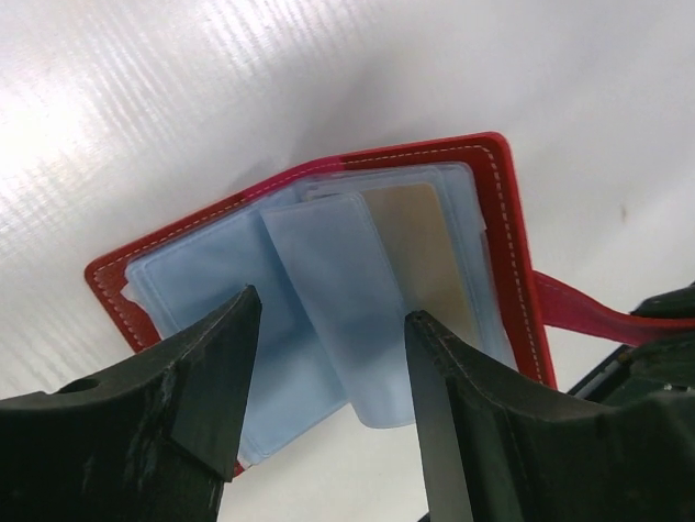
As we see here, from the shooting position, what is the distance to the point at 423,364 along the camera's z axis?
0.115 meters

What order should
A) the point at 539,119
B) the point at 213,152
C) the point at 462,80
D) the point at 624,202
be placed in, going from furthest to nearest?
the point at 624,202 > the point at 539,119 > the point at 462,80 > the point at 213,152

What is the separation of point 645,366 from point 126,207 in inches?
6.00

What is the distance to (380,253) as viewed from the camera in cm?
13.2

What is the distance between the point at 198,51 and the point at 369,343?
111 millimetres

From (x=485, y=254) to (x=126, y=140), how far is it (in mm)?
114

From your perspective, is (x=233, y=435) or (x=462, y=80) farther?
(x=462, y=80)

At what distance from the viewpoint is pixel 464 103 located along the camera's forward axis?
17.9 cm

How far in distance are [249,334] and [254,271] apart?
2.3 cm

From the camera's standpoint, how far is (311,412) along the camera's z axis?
0.175 meters

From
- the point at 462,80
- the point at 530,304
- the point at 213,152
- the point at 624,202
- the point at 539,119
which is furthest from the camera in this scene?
the point at 624,202

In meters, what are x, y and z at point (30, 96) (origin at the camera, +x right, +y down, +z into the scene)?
(-0.090, -0.047, 0.122)

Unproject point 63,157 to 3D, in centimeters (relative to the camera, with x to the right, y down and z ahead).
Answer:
(-8.6, -3.1, 12.9)

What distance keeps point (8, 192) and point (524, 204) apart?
0.202 meters

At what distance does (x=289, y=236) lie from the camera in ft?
0.467

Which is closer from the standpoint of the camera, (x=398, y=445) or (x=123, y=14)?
(x=123, y=14)

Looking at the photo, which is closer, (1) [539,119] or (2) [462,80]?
(2) [462,80]

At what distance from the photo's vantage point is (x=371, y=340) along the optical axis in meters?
0.150

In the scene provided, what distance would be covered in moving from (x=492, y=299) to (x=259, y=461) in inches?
4.60

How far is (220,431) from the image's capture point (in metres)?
0.107

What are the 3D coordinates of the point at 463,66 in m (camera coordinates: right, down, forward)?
(0.047, -0.079, 0.174)

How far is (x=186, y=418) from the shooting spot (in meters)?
0.085

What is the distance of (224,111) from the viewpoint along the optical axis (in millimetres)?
143
